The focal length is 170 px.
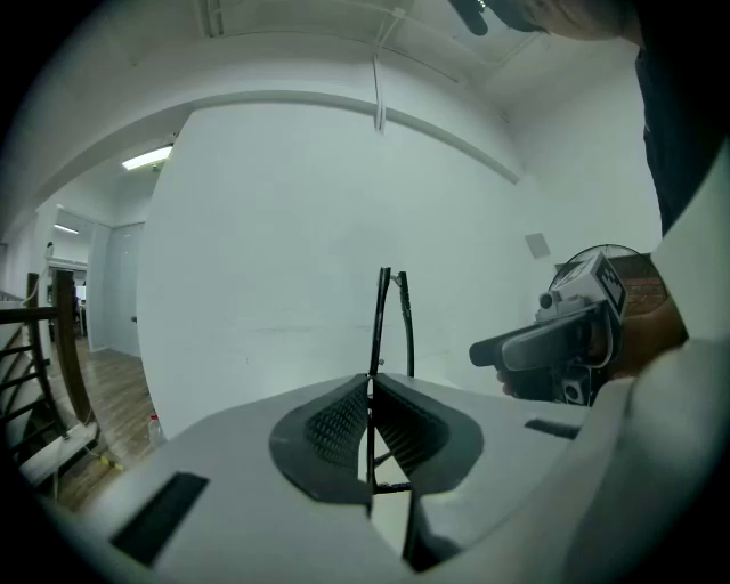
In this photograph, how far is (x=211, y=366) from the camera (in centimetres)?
49.0

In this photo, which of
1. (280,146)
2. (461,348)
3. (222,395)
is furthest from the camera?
(461,348)

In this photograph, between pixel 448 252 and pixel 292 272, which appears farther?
pixel 448 252

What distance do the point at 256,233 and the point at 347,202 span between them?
0.371 meters

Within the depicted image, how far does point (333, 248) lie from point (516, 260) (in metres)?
1.234

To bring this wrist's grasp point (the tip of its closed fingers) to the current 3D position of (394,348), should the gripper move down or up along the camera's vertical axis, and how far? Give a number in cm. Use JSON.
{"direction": "down", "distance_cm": 18.6}

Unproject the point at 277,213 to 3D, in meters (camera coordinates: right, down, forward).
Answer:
(-0.329, -0.289, 0.572)

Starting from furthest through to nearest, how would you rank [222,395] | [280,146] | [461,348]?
1. [461,348]
2. [280,146]
3. [222,395]

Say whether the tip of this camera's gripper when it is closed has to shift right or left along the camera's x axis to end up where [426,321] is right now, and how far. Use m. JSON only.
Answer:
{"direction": "right", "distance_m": 0.260}

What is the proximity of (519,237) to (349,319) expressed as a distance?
1.373 m

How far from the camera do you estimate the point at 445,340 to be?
0.768 metres

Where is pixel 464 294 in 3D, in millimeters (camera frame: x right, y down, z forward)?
(507, 20, 814)

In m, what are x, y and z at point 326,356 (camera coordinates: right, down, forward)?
(-0.146, 0.246, 0.614)

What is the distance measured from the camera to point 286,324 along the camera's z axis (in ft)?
1.901

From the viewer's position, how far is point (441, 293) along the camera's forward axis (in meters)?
0.769

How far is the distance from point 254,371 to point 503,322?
4.400ft

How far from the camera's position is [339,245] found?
63.8 centimetres

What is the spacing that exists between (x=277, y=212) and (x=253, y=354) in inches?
20.87

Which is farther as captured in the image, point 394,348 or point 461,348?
point 461,348

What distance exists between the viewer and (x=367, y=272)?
2.193 ft

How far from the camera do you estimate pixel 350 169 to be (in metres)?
0.656

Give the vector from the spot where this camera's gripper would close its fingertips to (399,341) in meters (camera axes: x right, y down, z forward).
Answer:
(0.134, 0.159, 0.588)

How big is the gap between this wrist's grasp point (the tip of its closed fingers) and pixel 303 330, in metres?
0.545

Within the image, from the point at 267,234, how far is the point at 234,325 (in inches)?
13.86

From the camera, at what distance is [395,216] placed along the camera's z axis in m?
0.710

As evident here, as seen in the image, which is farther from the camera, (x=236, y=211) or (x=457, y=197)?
(x=457, y=197)

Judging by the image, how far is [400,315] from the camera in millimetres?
703
